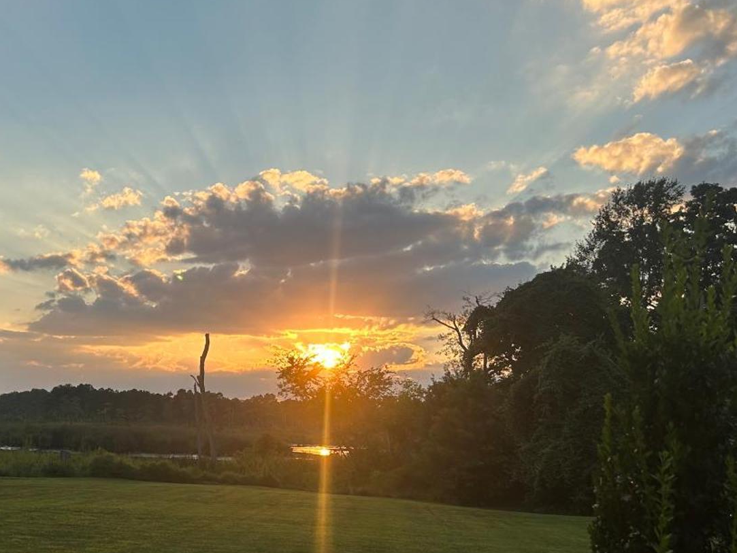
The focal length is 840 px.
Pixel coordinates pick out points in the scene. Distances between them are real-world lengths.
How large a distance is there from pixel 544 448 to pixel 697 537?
924 inches

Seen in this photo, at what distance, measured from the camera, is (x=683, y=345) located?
2.80m

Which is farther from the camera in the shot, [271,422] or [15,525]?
[271,422]

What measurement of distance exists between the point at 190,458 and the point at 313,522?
17.0 metres

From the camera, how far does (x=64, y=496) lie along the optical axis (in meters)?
19.2

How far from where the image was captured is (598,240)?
34.3 m

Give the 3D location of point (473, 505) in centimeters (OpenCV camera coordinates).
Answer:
(333, 746, 2732)

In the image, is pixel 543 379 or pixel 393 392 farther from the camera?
pixel 393 392

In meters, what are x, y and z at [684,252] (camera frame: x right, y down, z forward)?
(1.07, -0.07, 3.03)

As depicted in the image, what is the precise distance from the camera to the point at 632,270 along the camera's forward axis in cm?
321

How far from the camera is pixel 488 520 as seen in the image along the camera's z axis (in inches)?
793

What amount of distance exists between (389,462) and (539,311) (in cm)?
757

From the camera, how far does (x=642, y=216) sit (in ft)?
109

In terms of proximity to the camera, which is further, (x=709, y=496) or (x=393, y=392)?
(x=393, y=392)

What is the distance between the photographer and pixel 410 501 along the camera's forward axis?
25837 millimetres

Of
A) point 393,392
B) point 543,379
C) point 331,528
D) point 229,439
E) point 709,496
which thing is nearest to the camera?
point 709,496

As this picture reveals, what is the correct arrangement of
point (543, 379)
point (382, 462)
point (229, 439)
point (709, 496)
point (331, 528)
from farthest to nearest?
point (229, 439) > point (382, 462) > point (543, 379) > point (331, 528) > point (709, 496)

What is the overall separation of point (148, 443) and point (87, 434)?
308 centimetres

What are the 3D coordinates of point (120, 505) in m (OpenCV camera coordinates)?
(-5.42, 5.03, 17.60)

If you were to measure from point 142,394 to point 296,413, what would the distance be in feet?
62.0

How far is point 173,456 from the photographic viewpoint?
35.0 metres

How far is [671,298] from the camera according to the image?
2.85 metres

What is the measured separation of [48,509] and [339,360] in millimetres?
24433
